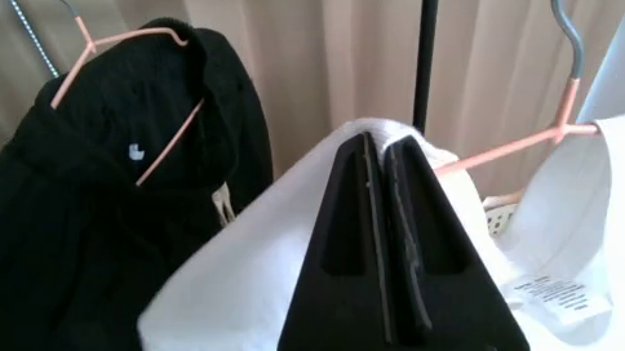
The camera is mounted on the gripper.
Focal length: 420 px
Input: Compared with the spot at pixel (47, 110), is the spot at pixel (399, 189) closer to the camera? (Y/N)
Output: Y.
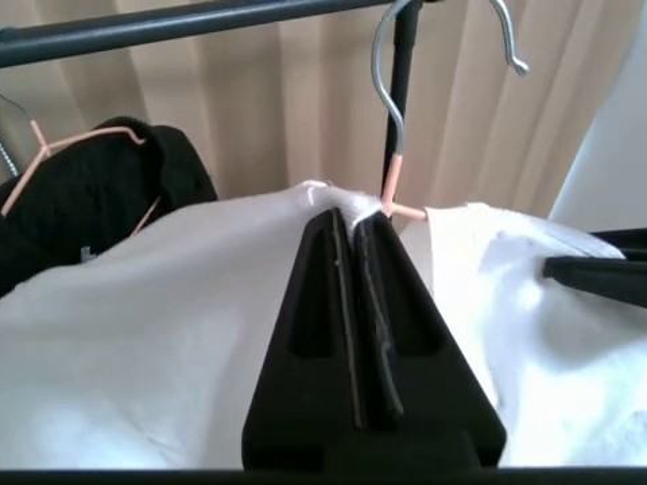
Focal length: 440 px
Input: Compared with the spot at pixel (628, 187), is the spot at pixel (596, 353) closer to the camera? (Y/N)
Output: Y.
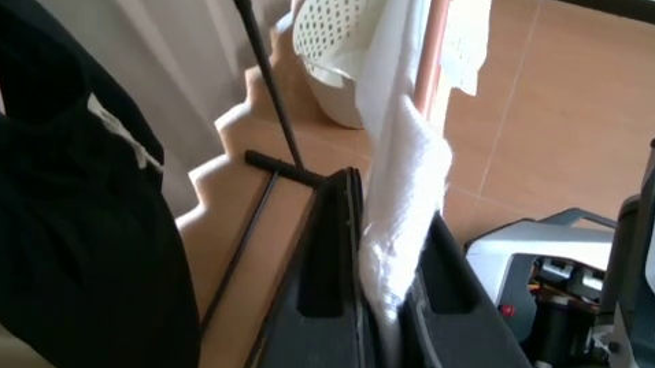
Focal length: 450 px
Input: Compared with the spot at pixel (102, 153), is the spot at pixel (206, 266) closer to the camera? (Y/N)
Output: N.
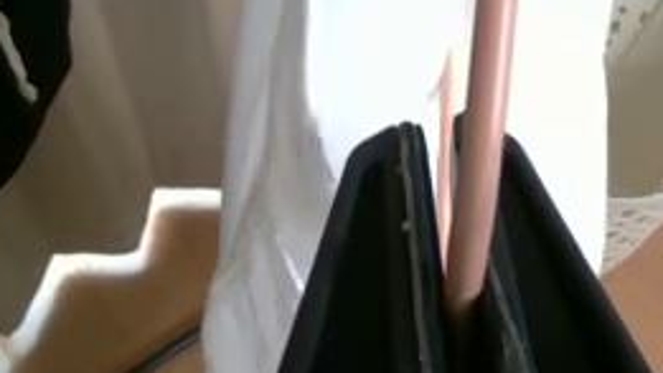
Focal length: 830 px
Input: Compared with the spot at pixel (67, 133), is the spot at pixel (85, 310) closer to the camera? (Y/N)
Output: N.
